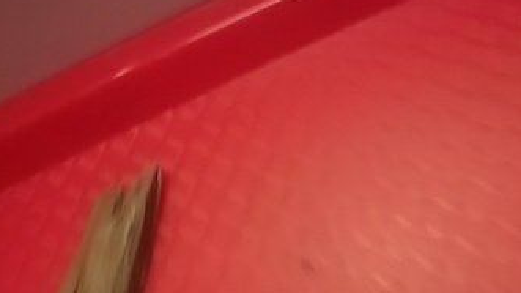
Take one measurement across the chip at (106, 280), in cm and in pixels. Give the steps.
Actual span ~ 2.5 cm
Edges: (69, 268), (141, 292)
Span in pixels = sqrt((141 - 69)**2 + (292 - 268)**2) = 76 px
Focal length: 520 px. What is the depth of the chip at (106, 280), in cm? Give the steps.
Depth = focal length * actual span / span in pixels = 520 * 2.5 / 76 = 17.1 cm
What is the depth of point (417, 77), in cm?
16.3
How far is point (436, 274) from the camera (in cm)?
14.7
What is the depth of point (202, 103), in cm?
17.6
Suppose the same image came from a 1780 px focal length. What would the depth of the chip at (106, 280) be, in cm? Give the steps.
Depth = focal length * actual span / span in pixels = 1780 * 2.5 / 76 = 58.6 cm
